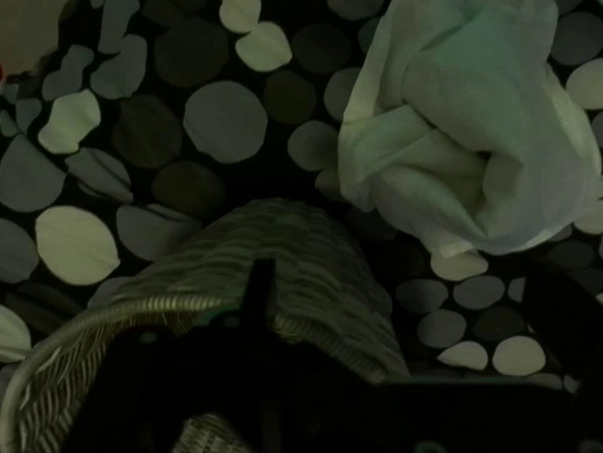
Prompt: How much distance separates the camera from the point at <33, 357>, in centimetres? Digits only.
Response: 25.4

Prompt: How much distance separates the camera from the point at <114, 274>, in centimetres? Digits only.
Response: 53.3

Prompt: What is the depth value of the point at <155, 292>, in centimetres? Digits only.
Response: 23.5

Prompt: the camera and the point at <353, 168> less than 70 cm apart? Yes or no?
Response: Yes.

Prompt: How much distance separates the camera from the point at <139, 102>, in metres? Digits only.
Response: 0.481

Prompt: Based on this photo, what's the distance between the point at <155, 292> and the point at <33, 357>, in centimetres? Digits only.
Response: 8.3

